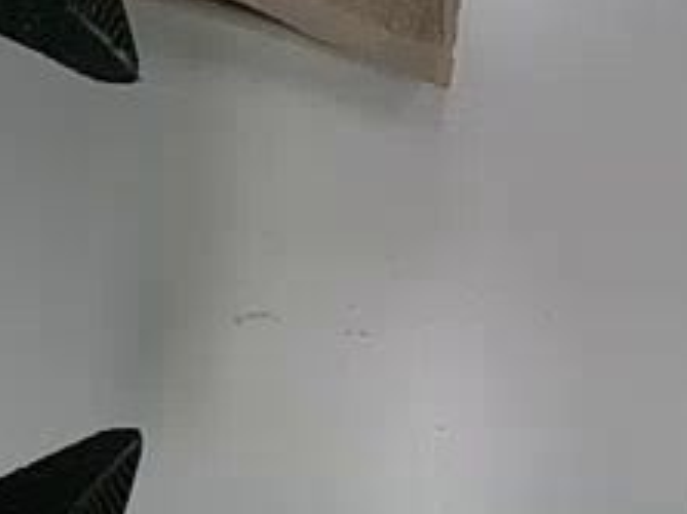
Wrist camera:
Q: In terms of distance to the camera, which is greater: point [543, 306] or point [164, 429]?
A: point [543, 306]
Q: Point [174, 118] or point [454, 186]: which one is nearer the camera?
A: point [174, 118]
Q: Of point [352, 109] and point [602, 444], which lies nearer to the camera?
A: point [352, 109]
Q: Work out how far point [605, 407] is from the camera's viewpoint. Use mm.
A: 371
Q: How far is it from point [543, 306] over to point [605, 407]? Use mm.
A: 78
